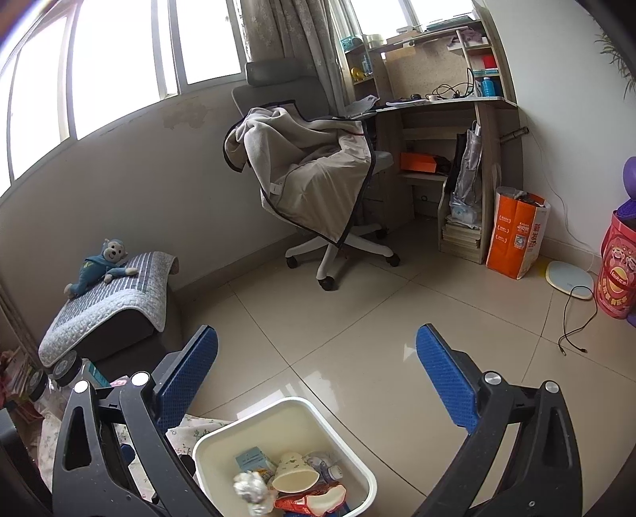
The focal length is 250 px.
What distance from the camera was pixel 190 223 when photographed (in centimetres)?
112.9

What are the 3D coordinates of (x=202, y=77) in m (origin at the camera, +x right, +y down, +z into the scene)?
(-0.620, -0.974, 0.927)

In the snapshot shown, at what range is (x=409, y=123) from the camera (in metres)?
1.208

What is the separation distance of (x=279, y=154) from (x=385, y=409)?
88.2cm

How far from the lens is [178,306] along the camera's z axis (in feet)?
3.660

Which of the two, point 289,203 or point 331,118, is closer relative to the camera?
point 289,203

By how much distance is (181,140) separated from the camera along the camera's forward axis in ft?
3.196

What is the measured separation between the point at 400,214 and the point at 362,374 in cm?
103.9

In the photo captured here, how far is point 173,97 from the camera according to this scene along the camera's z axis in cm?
86.9

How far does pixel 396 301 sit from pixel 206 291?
0.983 m

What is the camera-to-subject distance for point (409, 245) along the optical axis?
1.230m

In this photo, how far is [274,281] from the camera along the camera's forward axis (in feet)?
3.949

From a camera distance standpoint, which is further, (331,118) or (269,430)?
(331,118)

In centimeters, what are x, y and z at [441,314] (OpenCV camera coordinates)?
(42.2, 18.8, 75.9)

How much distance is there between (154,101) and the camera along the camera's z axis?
852 mm

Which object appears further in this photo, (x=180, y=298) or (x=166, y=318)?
(x=180, y=298)

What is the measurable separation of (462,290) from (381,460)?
677 millimetres
